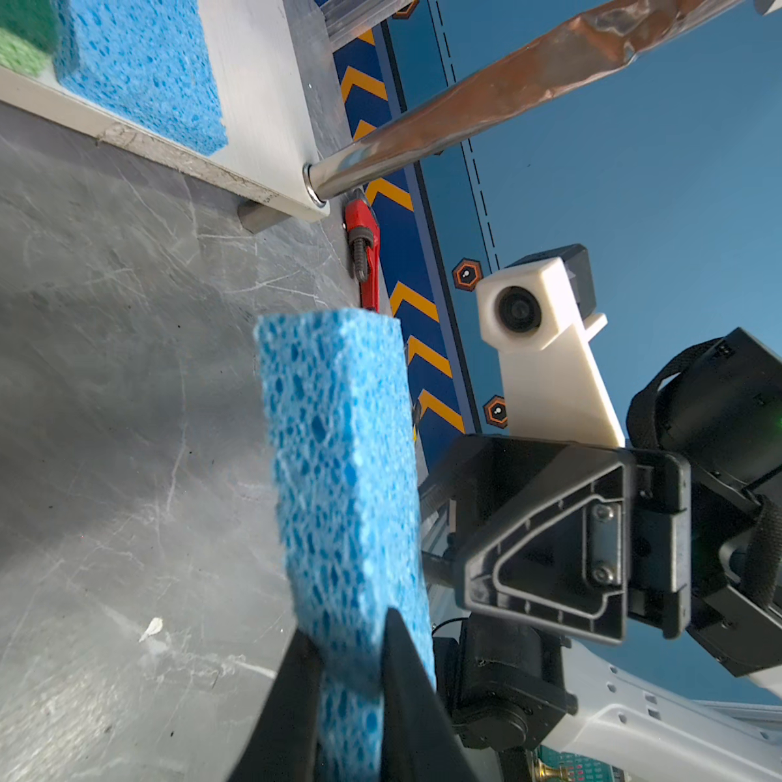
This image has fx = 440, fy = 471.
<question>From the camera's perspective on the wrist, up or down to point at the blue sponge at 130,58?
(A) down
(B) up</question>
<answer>B</answer>
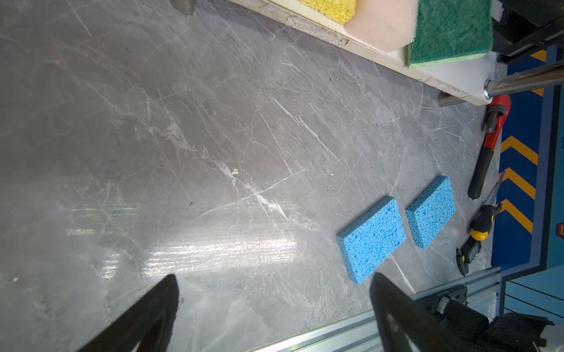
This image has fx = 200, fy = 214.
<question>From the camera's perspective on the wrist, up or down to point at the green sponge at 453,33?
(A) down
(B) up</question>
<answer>B</answer>
